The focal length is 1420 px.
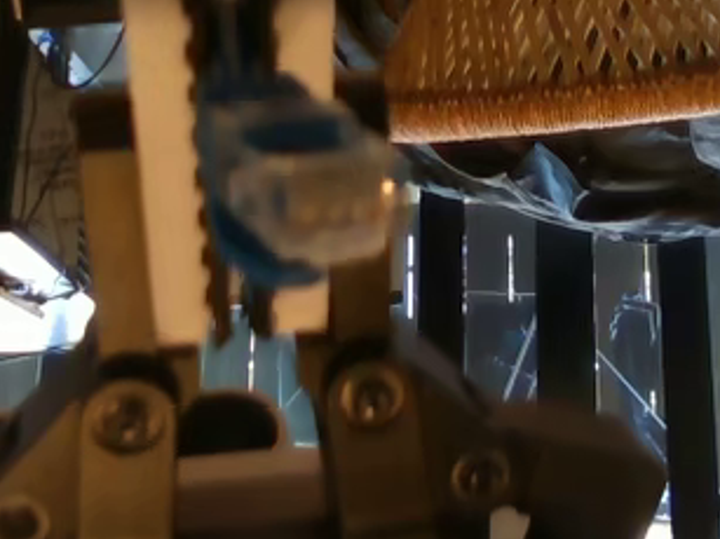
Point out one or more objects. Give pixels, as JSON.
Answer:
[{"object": "translucent plug", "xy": [303, 186]}]

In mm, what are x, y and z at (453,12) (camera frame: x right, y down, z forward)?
(103, -283, 1565)

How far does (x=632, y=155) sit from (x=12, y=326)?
38.14 inches

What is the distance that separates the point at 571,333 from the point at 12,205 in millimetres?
1500

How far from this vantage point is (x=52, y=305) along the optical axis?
82.88 inches

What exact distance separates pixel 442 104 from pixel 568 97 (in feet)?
0.453

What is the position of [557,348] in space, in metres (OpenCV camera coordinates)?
(0.413, 0.164, 2.999)

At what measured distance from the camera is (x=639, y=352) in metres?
3.224

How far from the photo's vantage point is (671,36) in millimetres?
1433

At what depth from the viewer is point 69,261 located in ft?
6.503

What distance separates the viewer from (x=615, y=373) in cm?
322.1

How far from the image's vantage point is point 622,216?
6.930 ft

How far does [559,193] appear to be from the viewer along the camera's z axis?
6.749 feet

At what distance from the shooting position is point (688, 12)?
4.748 ft

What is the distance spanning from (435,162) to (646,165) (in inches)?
12.04
